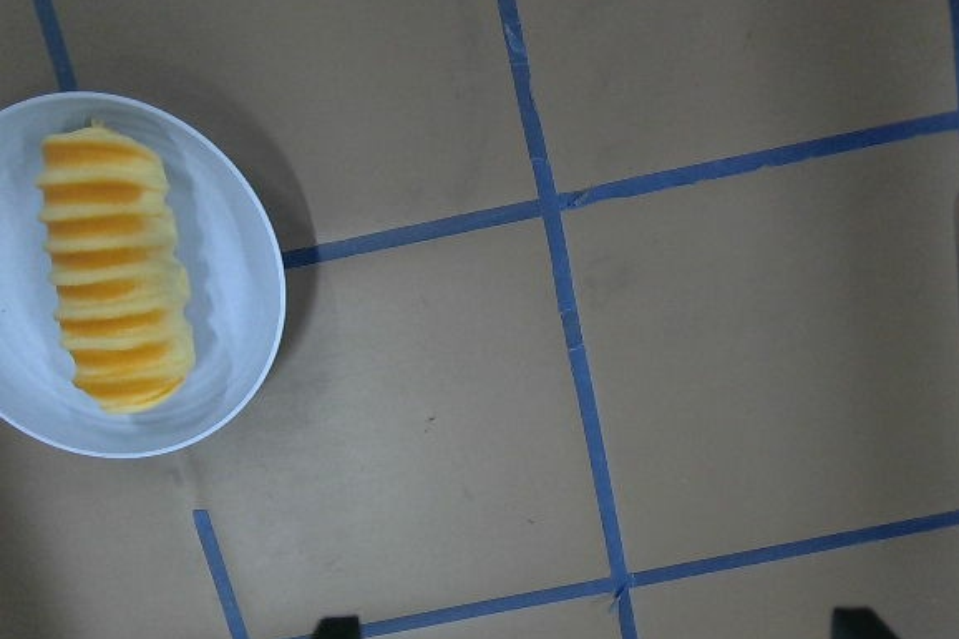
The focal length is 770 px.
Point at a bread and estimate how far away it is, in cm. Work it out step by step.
Pixel: (120, 278)
Edges: (95, 123), (139, 410)
Size in the image = sqrt((139 - 95)**2 + (410 - 123)**2) = 290 px
Actual size ~ 15.2 cm
Distance = focal length * actual size / size in the image = 770 * 15.2 / 290 = 40.4 cm
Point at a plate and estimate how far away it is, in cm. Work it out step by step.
Pixel: (226, 243)
Edges: (142, 103), (142, 455)
Size in the image = 455 - 103 = 352 px
Actual size ~ 19.4 cm
Distance = focal length * actual size / size in the image = 770 * 19.4 / 352 = 42.4 cm
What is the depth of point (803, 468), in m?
0.474
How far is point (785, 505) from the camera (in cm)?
47.9
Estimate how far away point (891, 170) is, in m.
0.434
